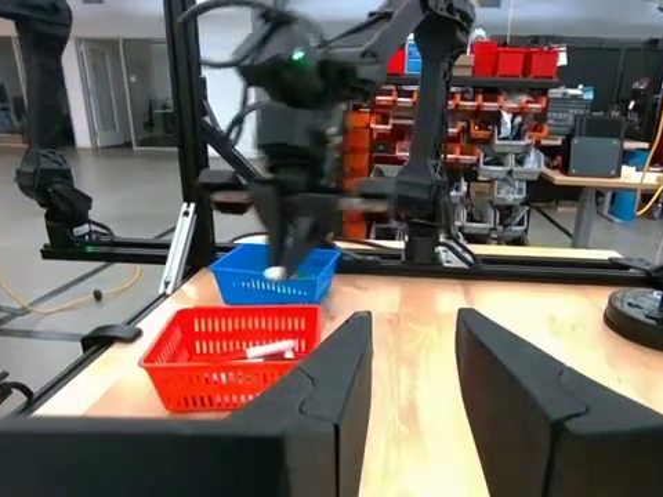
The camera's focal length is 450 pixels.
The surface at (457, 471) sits 336 millimeters from the camera.
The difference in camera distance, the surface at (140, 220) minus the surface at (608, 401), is 3569 millimeters.
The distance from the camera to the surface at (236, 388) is 393 millimeters.
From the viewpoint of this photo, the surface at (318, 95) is 418 millimeters away.
